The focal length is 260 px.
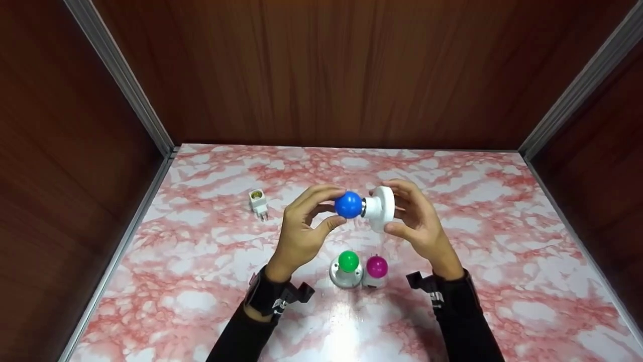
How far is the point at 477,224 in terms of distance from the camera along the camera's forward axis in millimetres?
687

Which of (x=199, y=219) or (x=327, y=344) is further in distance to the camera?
(x=199, y=219)

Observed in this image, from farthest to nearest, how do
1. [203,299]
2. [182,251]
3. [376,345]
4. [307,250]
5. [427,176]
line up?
[427,176] > [182,251] > [203,299] > [376,345] > [307,250]

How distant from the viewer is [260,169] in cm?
80.6

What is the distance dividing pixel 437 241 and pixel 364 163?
44.9cm

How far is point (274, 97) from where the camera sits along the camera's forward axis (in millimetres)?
762

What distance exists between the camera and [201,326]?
53.8cm

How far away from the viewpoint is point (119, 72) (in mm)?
667

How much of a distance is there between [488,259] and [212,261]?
0.654 m

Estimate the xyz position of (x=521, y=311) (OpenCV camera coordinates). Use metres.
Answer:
(0.429, 0.268, 0.553)

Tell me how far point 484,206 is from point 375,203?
0.484 meters

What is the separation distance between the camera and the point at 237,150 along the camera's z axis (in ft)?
2.820

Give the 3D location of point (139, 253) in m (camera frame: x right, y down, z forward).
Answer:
(-0.425, 0.170, 0.637)

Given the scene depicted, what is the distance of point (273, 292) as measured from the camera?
1.309 ft

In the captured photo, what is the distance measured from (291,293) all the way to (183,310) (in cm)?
29.2

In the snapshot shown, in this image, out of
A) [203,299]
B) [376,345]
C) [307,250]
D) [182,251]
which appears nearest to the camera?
[307,250]

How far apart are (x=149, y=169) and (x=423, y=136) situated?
0.881 meters

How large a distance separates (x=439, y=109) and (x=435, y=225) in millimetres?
503

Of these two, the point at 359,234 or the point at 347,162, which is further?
the point at 347,162

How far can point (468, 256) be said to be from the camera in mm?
633

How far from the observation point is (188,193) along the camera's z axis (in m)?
0.752

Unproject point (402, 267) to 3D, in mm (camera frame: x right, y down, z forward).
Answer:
(200, 195, 614)
